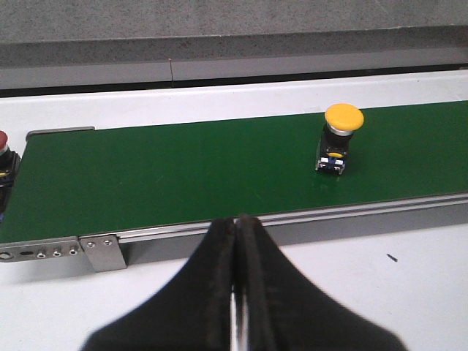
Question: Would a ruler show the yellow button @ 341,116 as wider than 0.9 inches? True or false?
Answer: True.

